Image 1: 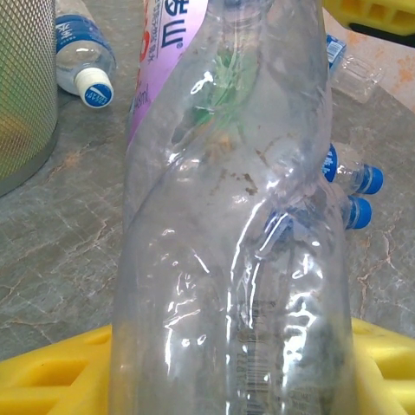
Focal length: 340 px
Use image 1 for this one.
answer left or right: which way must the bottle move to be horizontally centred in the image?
Right
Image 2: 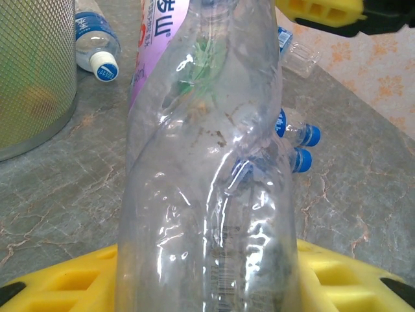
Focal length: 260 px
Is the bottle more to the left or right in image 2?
Left
